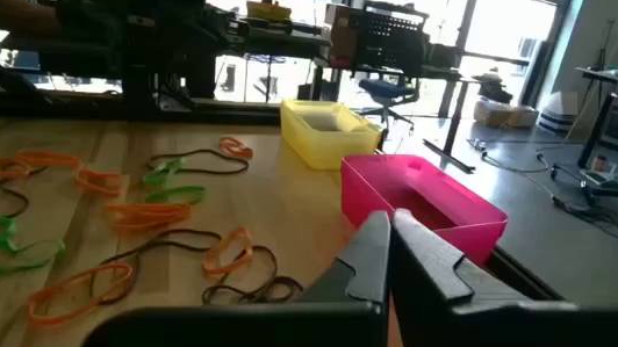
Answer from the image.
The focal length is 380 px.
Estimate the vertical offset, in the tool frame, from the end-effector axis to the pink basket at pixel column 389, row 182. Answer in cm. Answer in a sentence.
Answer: The up/down offset of the pink basket at pixel column 389, row 182 from the tool axis, in the gripper frame, is 15.7 cm down.
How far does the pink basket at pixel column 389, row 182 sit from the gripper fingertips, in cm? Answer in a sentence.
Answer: Measured at the fingertips, my distance to the pink basket at pixel column 389, row 182 is 41.9 cm.
